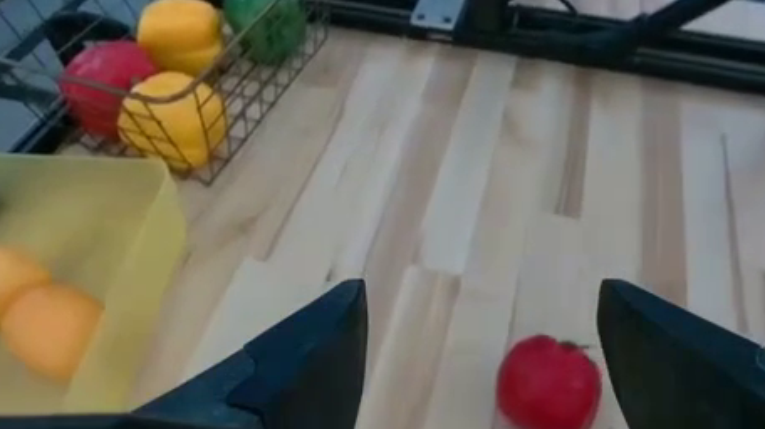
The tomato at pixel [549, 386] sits 23 centimeters from the gripper's fingertips.
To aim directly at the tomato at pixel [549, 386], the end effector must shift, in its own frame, down.
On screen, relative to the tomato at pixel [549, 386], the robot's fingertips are higher.
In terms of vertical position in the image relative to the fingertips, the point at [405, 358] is further down.
